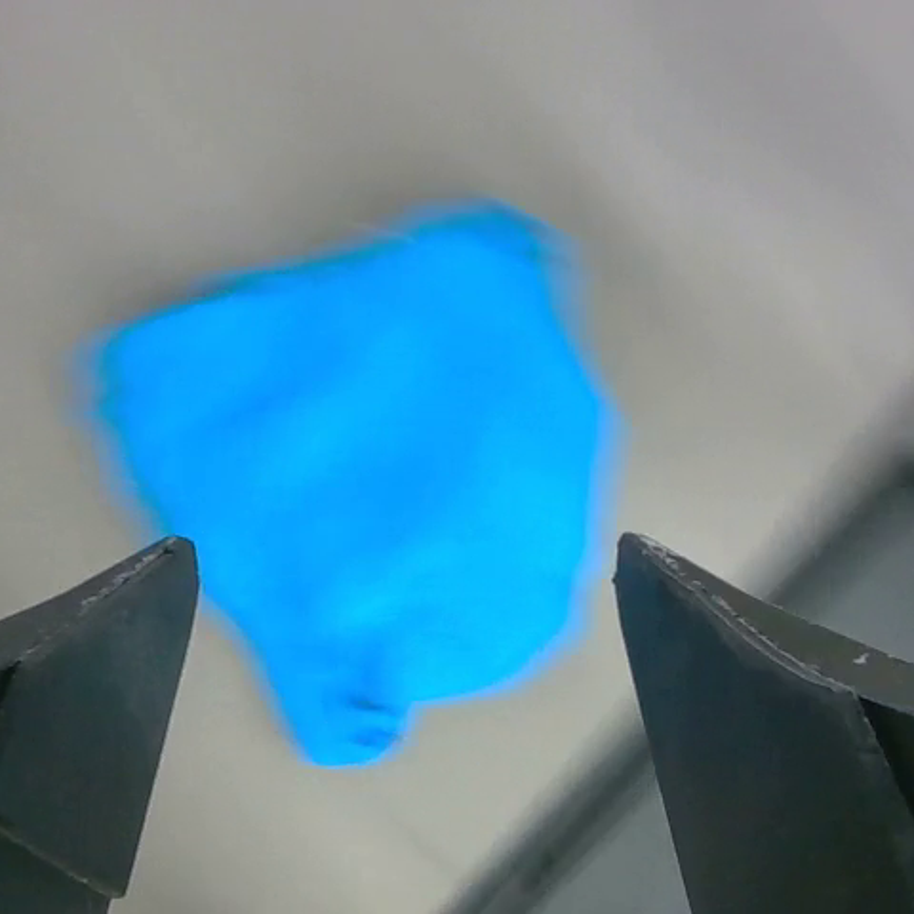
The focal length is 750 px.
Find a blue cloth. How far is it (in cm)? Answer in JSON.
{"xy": [374, 429], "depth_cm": 37.2}
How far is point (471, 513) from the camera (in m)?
0.384
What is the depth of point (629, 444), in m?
0.426
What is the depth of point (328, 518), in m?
0.375
